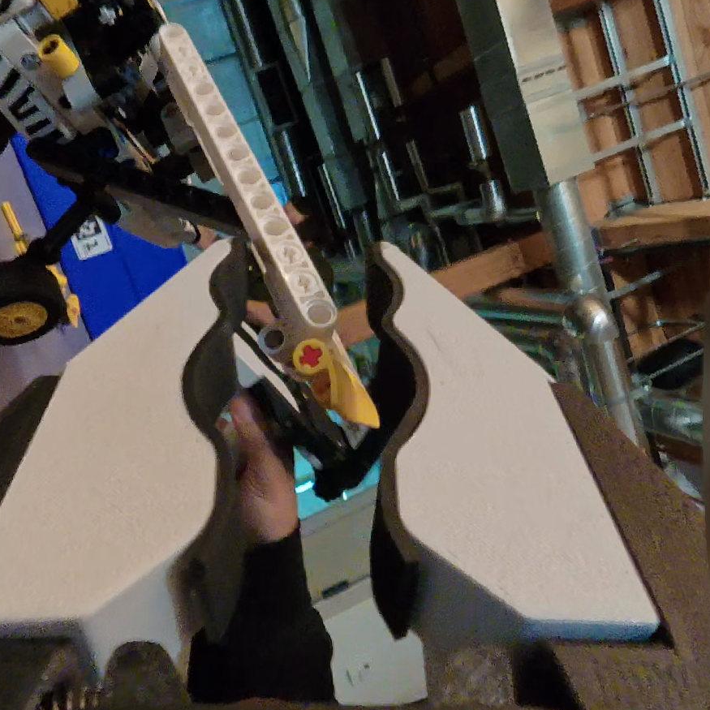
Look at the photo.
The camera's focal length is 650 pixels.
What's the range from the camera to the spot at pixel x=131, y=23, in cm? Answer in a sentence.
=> The distance between the lens and the spot at pixel x=131, y=23 is 16.8 centimetres.
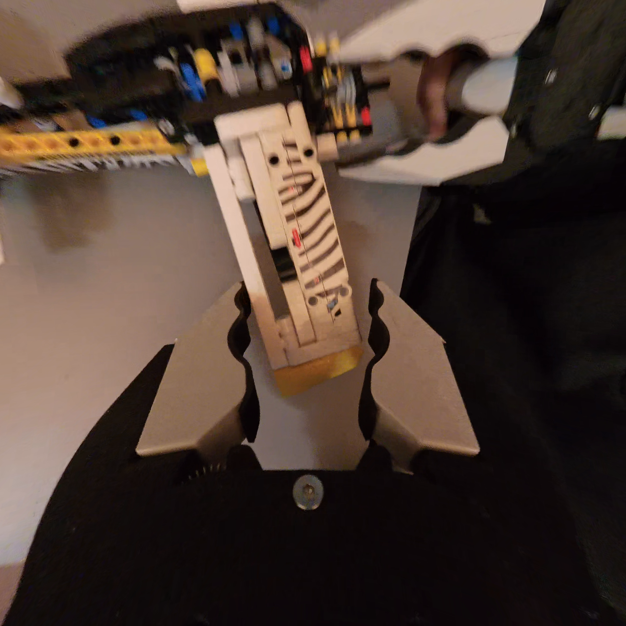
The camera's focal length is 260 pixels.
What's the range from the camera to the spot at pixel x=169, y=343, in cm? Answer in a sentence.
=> The distance between the lens and the spot at pixel x=169, y=343 is 17.9 centimetres.
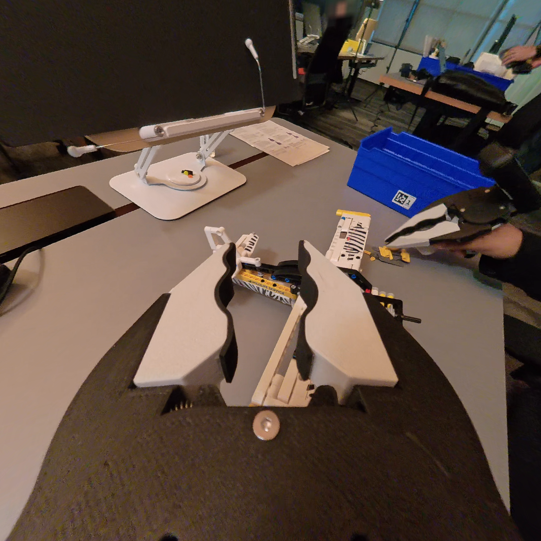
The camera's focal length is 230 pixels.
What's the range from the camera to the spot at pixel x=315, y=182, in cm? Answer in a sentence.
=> The distance between the lens and the spot at pixel x=315, y=182 is 55.5 centimetres.
